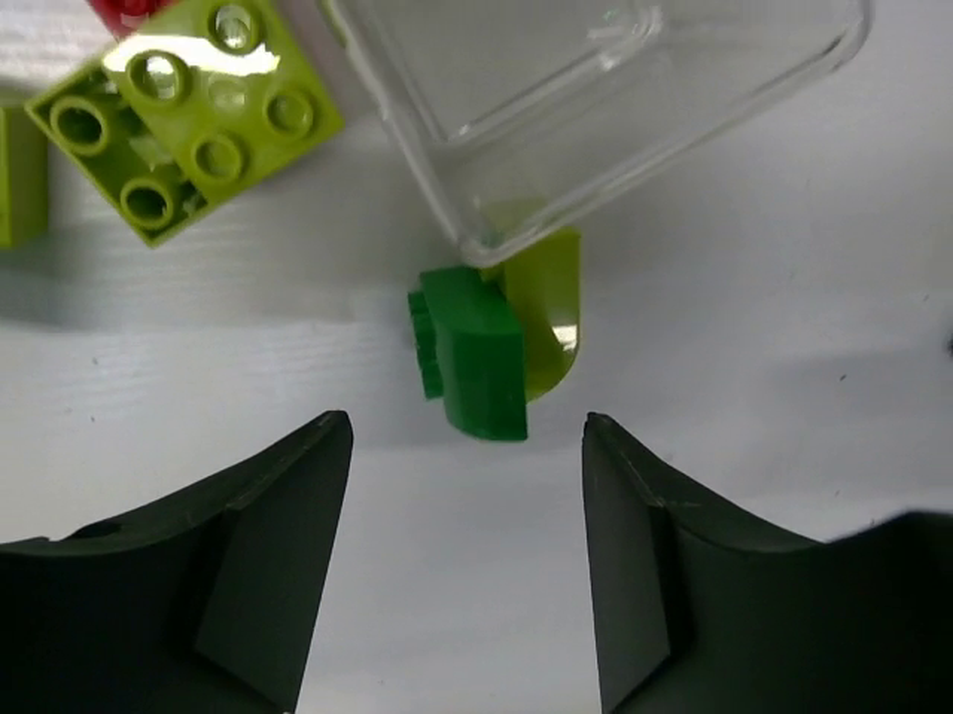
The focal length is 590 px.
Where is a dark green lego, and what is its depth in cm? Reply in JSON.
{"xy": [468, 330], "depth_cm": 13.7}
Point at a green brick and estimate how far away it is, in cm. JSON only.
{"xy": [206, 100], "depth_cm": 10.6}
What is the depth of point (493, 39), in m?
0.146
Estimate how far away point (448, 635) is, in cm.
25.3
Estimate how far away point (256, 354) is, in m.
0.174
